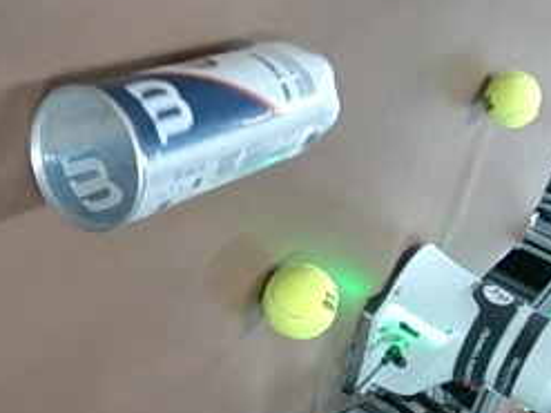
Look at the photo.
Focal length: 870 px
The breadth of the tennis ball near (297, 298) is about 6 cm.
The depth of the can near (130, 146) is 42 cm.
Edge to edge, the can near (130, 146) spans 7 cm.
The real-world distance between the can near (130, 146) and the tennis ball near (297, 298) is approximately 37 cm.
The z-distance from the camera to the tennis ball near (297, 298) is 75 cm.
